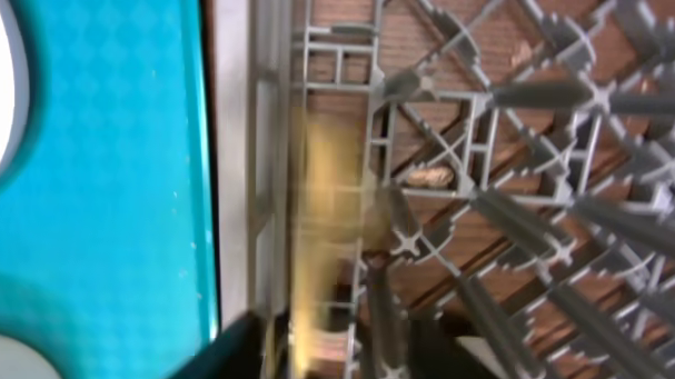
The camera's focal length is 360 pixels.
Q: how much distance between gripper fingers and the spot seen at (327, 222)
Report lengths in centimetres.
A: around 11.4cm
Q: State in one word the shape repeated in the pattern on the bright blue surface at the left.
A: Diamond
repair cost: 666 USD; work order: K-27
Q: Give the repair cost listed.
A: 666 USD
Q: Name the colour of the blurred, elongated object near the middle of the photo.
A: Pale yellow
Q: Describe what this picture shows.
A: A blurry yellow object sits over a grey plastic lattice with a brown surface beneath it, beside a blue patterned surface holding partly visible white round items.
